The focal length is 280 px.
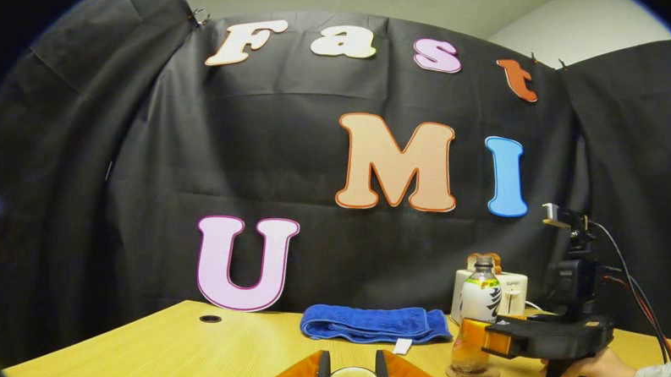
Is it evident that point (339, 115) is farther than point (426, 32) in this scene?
No

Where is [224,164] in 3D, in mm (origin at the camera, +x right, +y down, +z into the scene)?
(-401, -111, 928)

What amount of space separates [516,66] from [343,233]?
1.46 m

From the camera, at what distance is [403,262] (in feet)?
2.80

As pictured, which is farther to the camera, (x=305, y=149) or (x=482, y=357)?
(x=305, y=149)

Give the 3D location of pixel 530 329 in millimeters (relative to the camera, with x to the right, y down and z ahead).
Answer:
(217, 166, 202)

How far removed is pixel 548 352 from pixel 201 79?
1.44m

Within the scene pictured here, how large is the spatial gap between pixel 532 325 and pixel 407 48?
129.9 cm

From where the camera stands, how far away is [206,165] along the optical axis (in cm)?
92.8

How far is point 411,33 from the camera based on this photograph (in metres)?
1.15

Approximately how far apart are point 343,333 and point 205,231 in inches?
23.77

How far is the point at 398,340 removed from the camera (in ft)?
1.57

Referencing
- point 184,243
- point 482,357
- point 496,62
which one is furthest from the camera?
point 496,62

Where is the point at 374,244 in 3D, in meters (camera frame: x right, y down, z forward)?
(0.127, 0.207, 0.858)

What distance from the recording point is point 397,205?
88.6cm

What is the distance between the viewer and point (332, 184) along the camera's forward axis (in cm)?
89.3

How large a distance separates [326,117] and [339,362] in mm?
853

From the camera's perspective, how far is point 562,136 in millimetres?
1036

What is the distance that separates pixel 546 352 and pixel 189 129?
4.037ft

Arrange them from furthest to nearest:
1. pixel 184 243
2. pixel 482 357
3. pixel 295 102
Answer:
pixel 295 102 → pixel 184 243 → pixel 482 357

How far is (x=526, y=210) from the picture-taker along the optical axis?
93.4 cm

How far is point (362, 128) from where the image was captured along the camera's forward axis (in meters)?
0.94

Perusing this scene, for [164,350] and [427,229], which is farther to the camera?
[427,229]
